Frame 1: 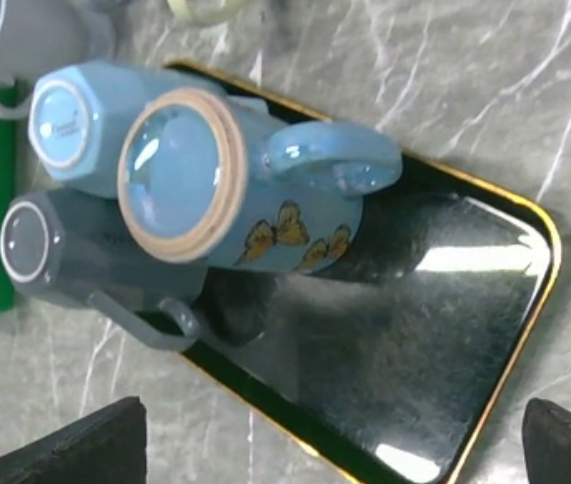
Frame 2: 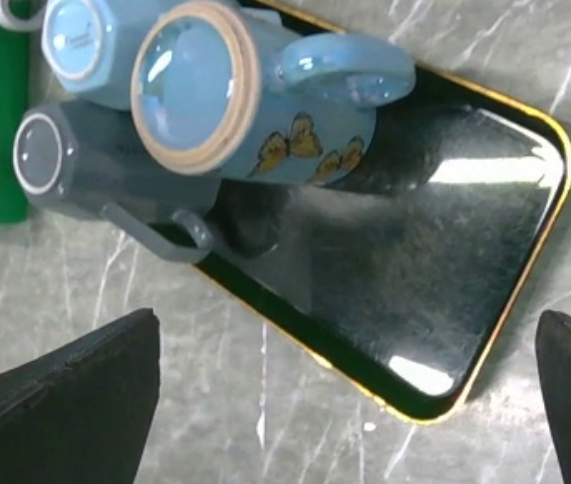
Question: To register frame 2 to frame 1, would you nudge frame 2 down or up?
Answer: down

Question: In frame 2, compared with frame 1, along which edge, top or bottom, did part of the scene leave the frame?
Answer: top

